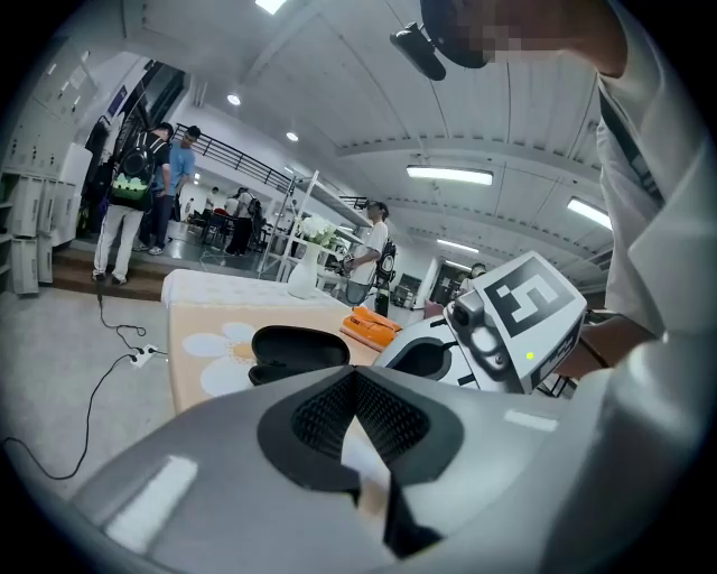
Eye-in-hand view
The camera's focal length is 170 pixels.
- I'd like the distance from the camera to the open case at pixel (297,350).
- around 0.28 m
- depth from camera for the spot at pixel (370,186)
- around 3.68 m
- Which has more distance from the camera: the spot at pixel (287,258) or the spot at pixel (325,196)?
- the spot at pixel (325,196)
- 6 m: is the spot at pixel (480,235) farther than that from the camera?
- no
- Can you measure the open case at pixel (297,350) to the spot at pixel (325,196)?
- around 2.74 m
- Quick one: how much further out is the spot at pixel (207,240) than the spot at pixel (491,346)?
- around 3.00 m
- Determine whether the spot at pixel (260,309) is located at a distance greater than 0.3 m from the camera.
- yes
